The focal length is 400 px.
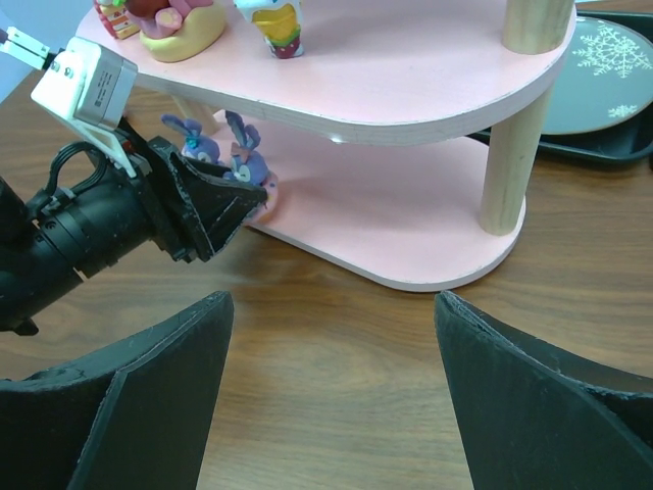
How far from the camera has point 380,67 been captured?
220mm

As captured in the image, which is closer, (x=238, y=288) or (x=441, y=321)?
(x=441, y=321)

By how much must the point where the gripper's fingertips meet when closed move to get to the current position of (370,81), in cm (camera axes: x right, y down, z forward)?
(2.1, -10.9, 6.6)

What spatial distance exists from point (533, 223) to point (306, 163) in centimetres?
23.2

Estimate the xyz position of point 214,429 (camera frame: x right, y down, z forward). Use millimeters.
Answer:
(-98, 146, 326)

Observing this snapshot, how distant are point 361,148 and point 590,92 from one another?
25.1 cm

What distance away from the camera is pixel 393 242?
1.162 feet

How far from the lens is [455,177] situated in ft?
1.240

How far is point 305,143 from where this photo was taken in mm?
449

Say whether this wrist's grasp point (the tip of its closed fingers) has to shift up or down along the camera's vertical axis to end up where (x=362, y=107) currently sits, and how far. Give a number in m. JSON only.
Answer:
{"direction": "up", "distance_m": 0.091}

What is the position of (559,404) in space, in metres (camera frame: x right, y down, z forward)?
(0.037, 0.025, 0.066)

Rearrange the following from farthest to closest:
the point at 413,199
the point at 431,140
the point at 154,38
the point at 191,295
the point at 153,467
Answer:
1. the point at 191,295
2. the point at 413,199
3. the point at 154,38
4. the point at 431,140
5. the point at 153,467

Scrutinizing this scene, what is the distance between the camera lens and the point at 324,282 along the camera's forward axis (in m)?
0.380

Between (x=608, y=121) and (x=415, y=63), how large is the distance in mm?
284

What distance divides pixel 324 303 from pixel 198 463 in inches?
10.06

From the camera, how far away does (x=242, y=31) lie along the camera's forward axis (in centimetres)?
27.6

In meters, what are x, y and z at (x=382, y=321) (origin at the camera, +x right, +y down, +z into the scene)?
(0.041, 0.060, 0.347)

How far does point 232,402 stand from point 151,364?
27.5cm

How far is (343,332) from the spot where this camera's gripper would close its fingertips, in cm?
20.7

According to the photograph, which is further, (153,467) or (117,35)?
(117,35)

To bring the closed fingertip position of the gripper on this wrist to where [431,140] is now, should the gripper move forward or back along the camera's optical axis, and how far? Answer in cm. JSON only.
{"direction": "forward", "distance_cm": 5.0}

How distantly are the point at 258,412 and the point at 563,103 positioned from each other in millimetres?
432

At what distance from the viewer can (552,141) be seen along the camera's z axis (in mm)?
392

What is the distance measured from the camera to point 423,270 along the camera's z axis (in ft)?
1.095

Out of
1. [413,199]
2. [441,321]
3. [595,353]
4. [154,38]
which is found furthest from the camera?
[413,199]

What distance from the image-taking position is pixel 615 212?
0.356 meters

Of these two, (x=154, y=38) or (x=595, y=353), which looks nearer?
(x=154, y=38)
